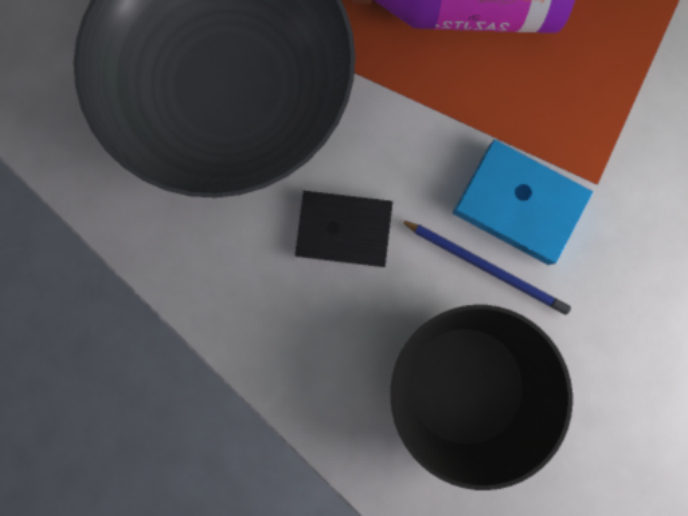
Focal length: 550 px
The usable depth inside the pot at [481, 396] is 44 millimeters.
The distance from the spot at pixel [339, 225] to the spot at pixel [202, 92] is 139 millimeters.
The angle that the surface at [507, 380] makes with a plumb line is 90 deg.
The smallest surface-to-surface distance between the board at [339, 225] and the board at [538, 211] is 43 millimeters.
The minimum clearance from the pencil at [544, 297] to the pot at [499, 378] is 31 millimeters.
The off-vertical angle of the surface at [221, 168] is 55 deg.
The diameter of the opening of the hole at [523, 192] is 12 millimeters.
